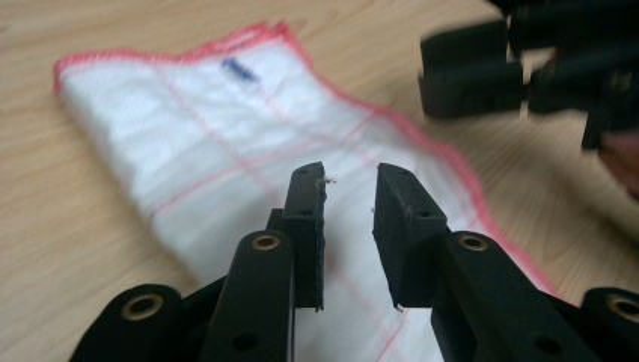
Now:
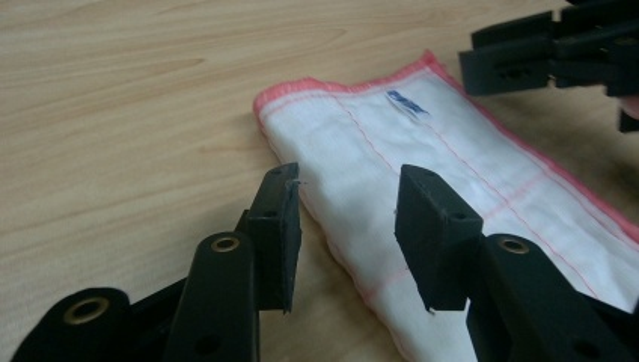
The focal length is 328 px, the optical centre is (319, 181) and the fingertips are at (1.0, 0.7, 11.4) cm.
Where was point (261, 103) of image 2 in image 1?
[64, 69]
